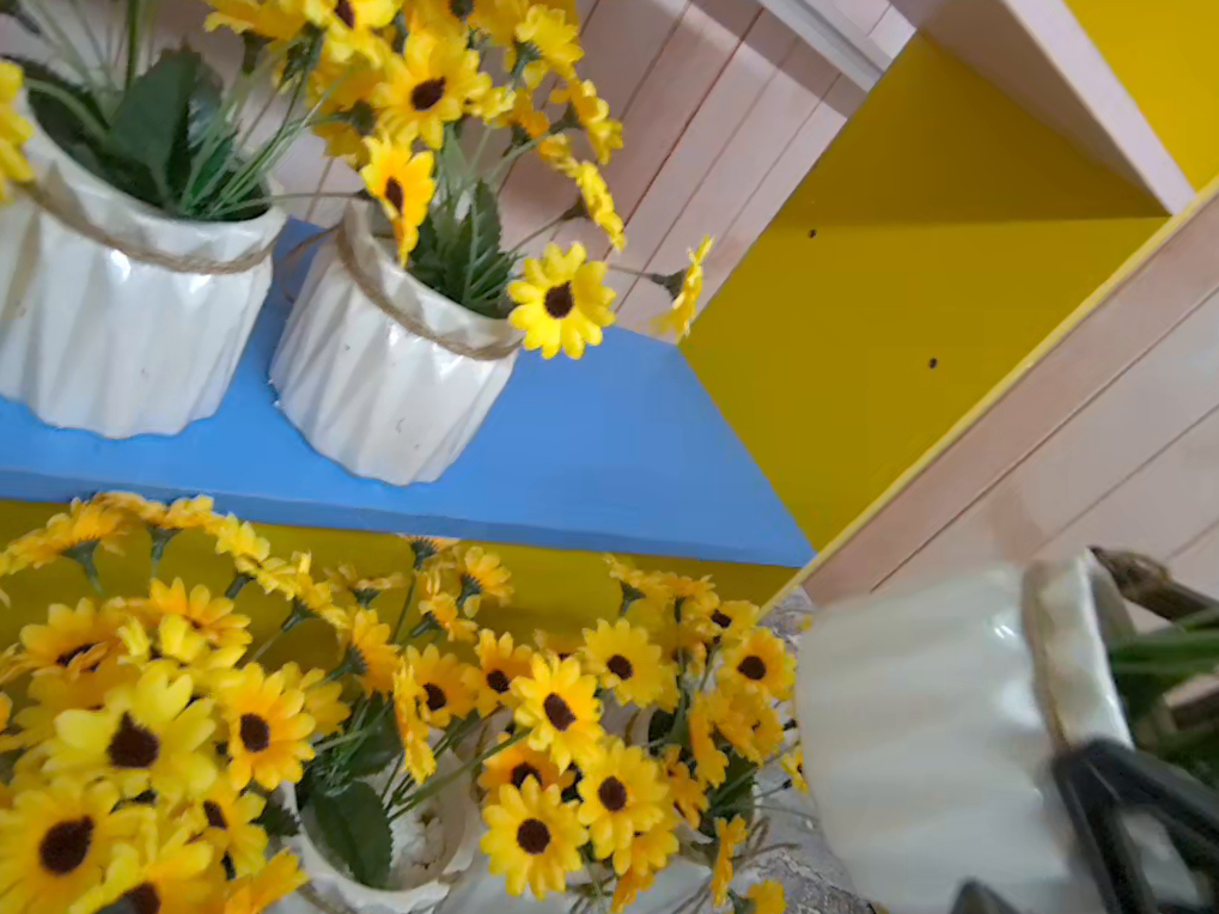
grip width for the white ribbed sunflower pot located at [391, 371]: 8.4 cm.
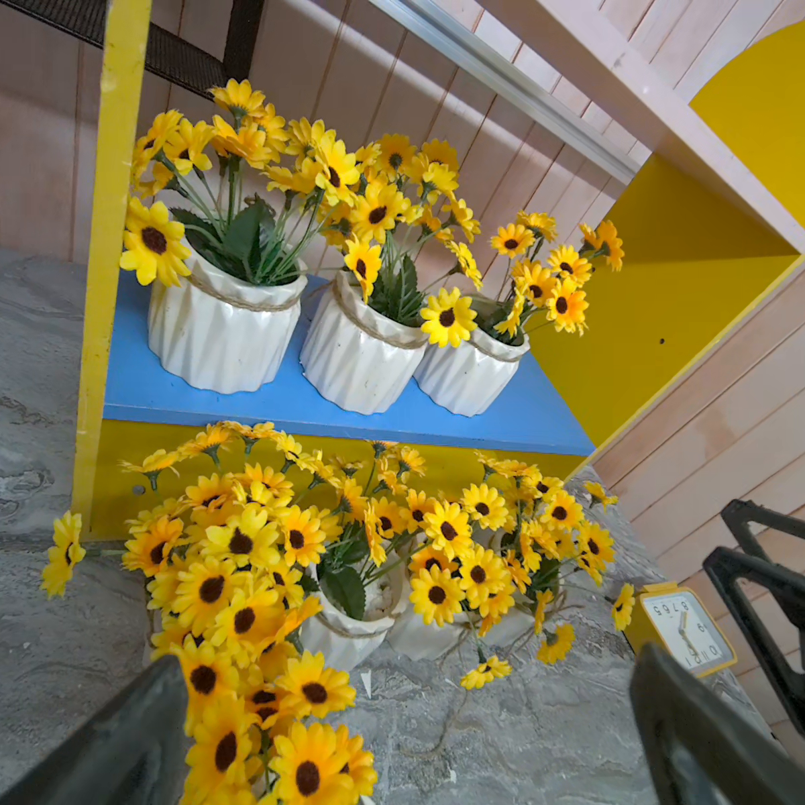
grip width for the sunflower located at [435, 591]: 3.4 cm.
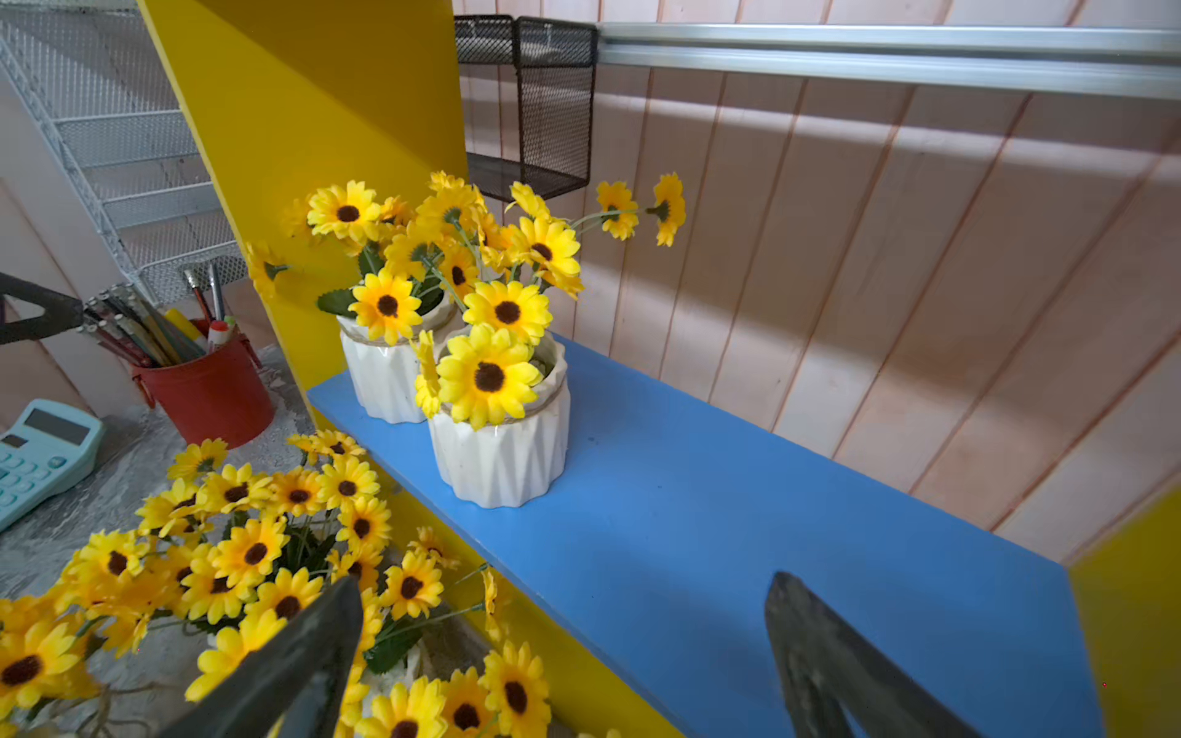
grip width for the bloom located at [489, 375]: 3.3 cm.
